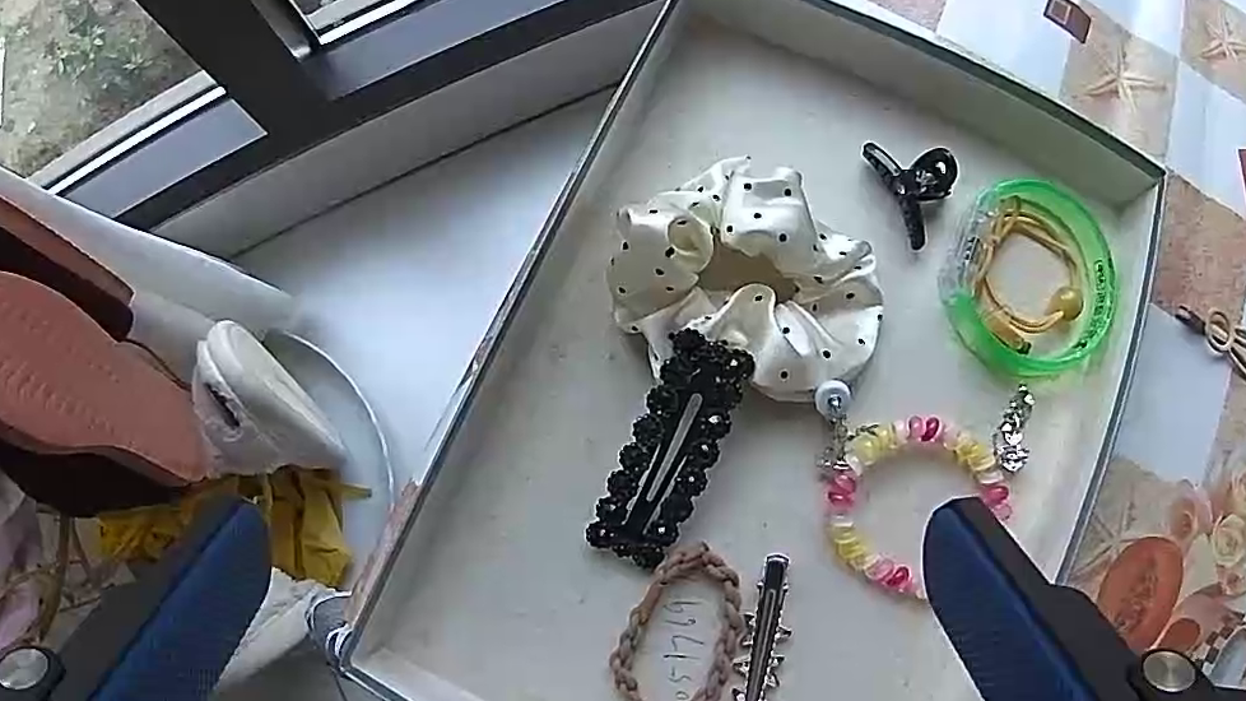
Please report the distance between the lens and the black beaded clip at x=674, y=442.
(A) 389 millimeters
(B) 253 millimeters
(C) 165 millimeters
(B) 253 millimeters
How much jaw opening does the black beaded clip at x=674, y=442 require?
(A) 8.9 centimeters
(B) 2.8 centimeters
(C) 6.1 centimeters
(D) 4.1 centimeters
(B) 2.8 centimeters
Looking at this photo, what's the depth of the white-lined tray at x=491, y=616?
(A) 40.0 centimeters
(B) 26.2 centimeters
(B) 26.2 centimeters
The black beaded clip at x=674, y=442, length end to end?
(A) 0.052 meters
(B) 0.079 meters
(B) 0.079 meters
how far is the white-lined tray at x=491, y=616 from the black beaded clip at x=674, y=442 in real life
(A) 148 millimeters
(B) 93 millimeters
(B) 93 millimeters
